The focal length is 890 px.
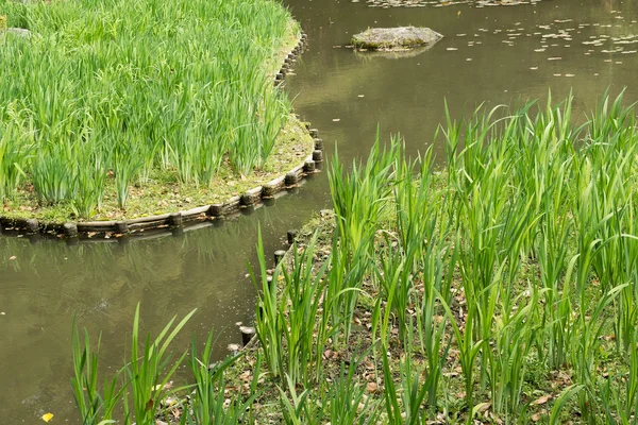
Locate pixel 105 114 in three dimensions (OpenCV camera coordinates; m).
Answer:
(-1.83, -0.85, 7.63)

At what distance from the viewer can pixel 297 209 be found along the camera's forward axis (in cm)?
720

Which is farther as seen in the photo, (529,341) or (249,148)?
(249,148)

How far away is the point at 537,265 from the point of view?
17.1ft

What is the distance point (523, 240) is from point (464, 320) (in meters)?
0.53

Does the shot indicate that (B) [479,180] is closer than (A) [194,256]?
Yes

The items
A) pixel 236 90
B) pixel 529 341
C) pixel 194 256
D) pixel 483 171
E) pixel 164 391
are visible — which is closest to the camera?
pixel 529 341

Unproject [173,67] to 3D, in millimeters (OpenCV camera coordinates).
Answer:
(-1498, -1498, 9148)

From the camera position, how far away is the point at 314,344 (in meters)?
4.40

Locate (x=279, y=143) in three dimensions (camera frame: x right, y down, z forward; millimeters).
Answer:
(-383, -658, 8508)

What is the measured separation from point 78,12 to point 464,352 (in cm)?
979

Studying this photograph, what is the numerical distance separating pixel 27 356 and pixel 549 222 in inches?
116

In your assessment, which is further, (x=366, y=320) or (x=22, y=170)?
(x=22, y=170)

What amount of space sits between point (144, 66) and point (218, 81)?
1.20 m

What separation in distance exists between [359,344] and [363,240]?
55cm

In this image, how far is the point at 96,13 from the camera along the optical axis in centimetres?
1162

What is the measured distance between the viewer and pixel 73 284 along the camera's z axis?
6.01 m

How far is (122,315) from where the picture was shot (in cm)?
546

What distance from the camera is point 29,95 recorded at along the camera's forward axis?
25.9ft

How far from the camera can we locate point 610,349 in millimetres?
4223

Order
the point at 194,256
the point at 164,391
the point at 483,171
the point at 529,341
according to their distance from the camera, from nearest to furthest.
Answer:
the point at 529,341 → the point at 164,391 → the point at 483,171 → the point at 194,256

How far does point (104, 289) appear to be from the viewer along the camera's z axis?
19.3 feet

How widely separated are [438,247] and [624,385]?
1.07m
